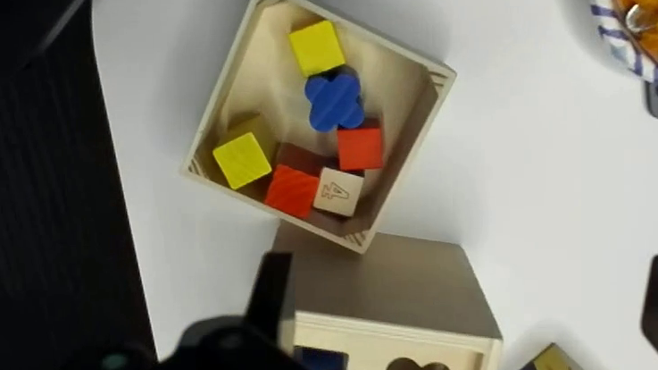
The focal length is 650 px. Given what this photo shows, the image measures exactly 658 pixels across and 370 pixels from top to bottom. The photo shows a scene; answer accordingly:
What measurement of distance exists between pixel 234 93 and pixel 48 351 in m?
1.181

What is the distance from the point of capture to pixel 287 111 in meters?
0.466

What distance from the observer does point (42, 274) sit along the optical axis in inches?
53.90

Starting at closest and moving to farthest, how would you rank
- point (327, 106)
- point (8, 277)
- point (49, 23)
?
point (49, 23) → point (327, 106) → point (8, 277)

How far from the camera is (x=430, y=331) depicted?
0.359 metres

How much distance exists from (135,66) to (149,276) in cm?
15.9

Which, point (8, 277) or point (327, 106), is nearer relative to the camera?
point (327, 106)

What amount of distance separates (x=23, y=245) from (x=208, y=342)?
1379mm

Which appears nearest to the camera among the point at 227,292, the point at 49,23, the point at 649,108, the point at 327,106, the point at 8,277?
the point at 49,23

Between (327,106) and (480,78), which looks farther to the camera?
(480,78)

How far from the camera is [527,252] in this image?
49.2 cm

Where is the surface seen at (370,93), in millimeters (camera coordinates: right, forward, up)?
(30, 460, 64)

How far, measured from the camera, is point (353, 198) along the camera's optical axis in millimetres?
449

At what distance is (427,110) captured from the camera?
0.410 metres

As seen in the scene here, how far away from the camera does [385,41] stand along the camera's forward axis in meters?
0.396

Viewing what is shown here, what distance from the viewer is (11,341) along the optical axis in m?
1.420

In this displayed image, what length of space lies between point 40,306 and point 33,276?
0.071 m

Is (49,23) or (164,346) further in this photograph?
(164,346)

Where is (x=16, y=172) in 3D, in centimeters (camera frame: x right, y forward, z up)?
(-61.3, 130.2, 2.3)

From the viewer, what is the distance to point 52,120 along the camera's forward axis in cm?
127.0

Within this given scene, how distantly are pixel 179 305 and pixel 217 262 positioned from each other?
4.8cm

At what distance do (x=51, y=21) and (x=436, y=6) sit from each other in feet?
0.790

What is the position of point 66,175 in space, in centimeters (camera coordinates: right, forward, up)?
(-51.6, 130.3, 1.8)
